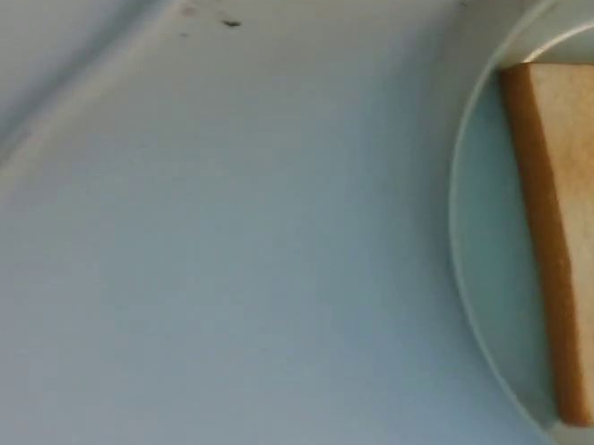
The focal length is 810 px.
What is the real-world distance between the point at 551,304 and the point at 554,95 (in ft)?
0.224

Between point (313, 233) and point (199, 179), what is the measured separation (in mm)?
39

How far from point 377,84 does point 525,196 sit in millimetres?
62

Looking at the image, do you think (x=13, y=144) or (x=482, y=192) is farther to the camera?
(x=482, y=192)

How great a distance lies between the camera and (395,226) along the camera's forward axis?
0.260m

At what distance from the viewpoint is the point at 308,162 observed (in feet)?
0.843

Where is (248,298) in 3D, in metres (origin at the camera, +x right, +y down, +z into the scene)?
(-0.015, 0.023, 0.247)

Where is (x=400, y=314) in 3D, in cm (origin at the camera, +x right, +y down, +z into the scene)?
(3.3, 3.0, 25.6)

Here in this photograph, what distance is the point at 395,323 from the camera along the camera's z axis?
0.839ft

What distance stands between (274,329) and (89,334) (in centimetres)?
5.3

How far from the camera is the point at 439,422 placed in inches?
10.01

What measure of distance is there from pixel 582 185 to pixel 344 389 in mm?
101

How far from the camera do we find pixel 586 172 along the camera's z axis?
0.845ft

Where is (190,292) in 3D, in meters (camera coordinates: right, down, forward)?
(-0.032, 0.021, 0.244)

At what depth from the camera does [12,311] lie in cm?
23.3

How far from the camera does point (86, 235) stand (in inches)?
9.43

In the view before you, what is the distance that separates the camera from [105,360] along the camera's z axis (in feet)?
0.775

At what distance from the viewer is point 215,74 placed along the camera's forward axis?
254 millimetres
